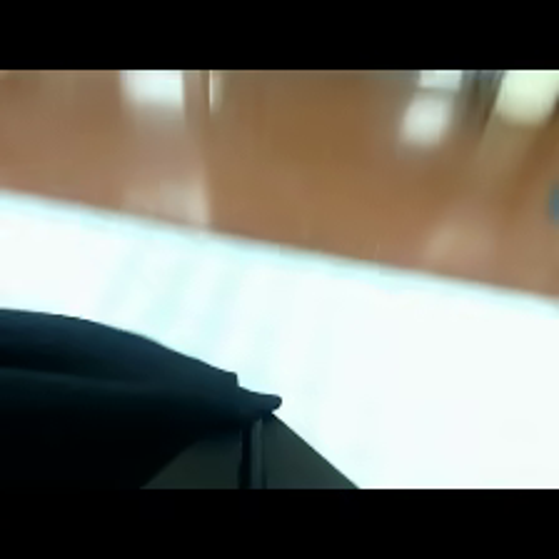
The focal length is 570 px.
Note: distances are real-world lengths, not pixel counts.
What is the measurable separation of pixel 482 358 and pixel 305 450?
64.6 cm

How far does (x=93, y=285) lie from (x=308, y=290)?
0.983 ft

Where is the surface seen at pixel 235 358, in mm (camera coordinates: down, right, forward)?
(61, -9, 737)

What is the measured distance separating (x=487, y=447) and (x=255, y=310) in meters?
0.329

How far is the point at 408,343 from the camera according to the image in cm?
74.6

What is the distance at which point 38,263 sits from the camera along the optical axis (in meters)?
0.819

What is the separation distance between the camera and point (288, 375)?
0.722 metres

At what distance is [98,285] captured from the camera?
2.617 ft

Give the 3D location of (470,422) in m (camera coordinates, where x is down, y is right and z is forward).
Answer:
(0.133, 0.270, 0.678)

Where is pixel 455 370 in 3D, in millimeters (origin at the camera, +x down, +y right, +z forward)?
(76, 268, 721)

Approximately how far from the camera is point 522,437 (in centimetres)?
66.5

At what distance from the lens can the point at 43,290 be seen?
0.791 meters

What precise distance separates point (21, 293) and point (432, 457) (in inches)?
22.54

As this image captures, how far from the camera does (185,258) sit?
82.9 cm

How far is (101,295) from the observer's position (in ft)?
2.585

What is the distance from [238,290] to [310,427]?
221 mm

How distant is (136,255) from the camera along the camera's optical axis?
828 mm

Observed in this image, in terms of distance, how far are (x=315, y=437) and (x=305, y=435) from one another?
0.012 meters
